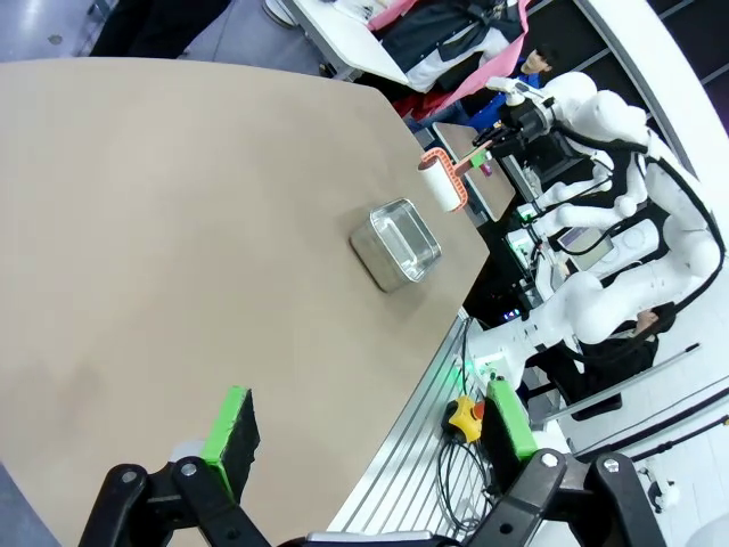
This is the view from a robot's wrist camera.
(1) Looking at this photo, what's the depth of the surface at 114,318, in inches?
Solution: 11.8
(2) Looking at this photo, what's the depth of the surface at 73,255, in inches?
Solution: 11.4
(3) Tell me how much more distant the surface at 662,56 is than the surface at 252,329. [inches]
Solution: 107.4
(4) Find the distance between the surface at 373,418 and the camera. [inches]
Solution: 18.9
(5) What is the direct line distance between the surface at 679,384 and the surface at 662,56, in inches?
Solution: 132.7
(6) Estimate the camera's range to the surface at 466,403. [inches]
Solution: 33.5
(7) I want to know how far the surface at 679,384 is from the camera. [inches]
Solution: 106.3
